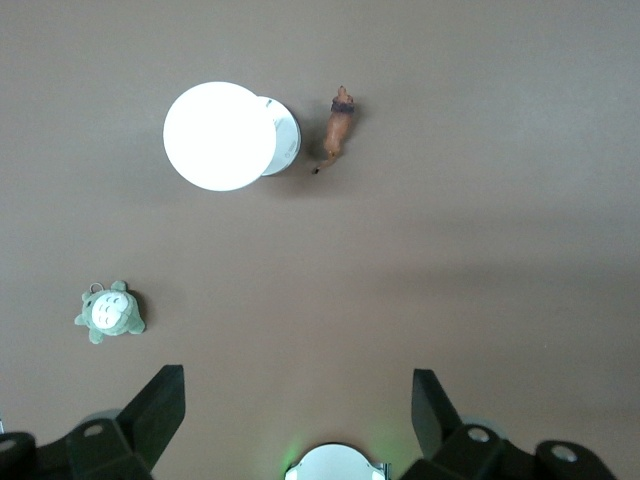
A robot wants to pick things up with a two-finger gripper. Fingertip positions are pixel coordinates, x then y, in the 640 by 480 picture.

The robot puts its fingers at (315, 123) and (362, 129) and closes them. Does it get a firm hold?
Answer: Yes

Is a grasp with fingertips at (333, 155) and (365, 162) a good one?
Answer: No

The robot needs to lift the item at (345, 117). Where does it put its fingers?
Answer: [[321, 124], [354, 132]]

